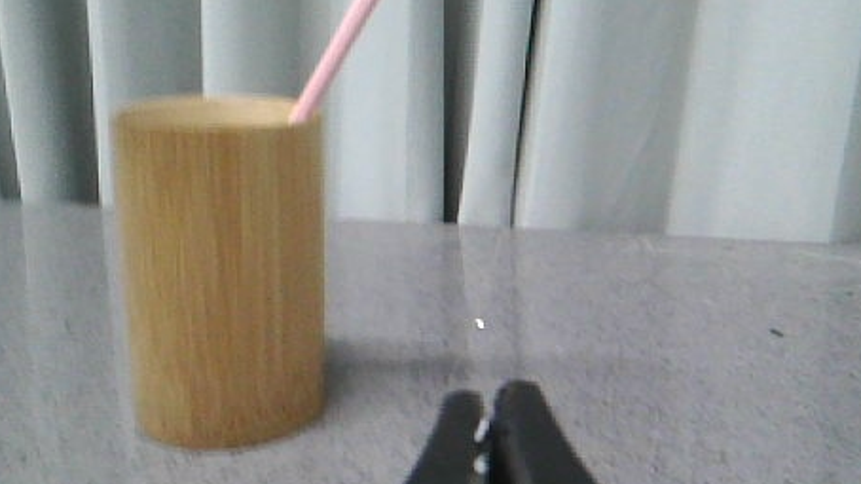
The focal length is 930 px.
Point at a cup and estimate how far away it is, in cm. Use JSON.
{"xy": [219, 177], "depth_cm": 34.3}
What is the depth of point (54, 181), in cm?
74.9
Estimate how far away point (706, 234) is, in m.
0.736
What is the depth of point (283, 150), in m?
0.355
